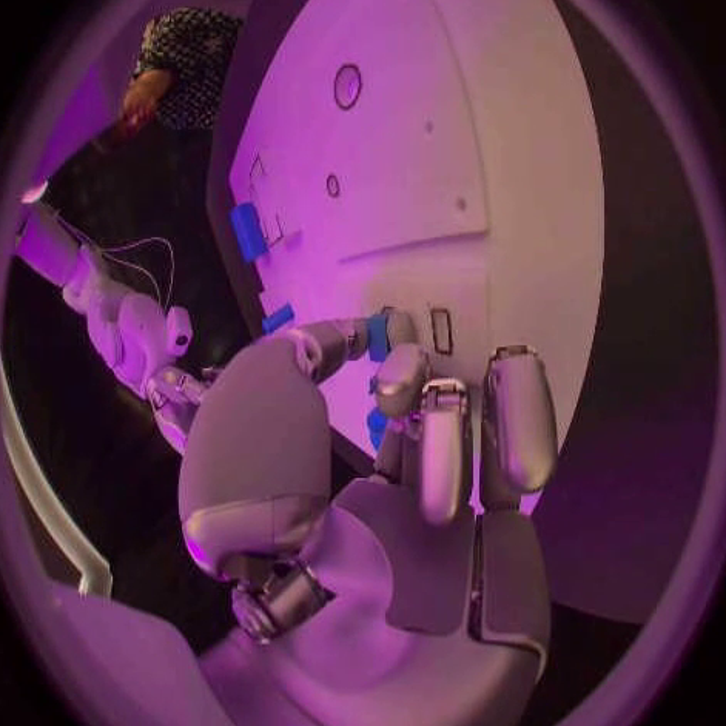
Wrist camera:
Query: The point at column 531, row 248 or the point at column 301, row 201, farther from camera?
Result: The point at column 301, row 201.
Query: What depth would a depth sensor at the camera report for the point at column 395, row 338? Round it.
Result: Roughly 12 cm.
Query: Check whether the point at column 267, row 181 lies at a greater depth than the point at column 415, row 281. Yes or no?
Result: Yes.
Query: What distance is the point at column 289, row 139 from the camera at? Round it.
Result: Roughly 13 cm.
Query: What is the Euclidean distance between the point at column 267, row 181 and the point at column 378, row 309? Round it.
Result: Roughly 14 cm.
Query: The point at column 378, row 309 is how far from the camera? Round it.
Result: Roughly 14 cm.
